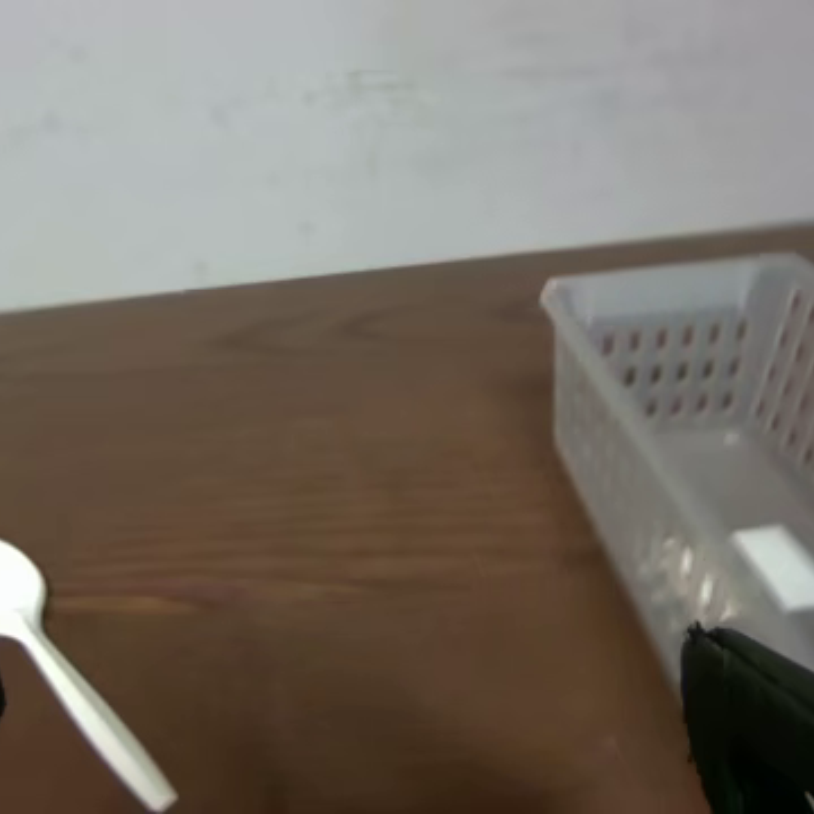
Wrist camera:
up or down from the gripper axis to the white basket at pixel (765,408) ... down
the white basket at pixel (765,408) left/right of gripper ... right
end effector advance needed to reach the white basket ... 25.9 cm
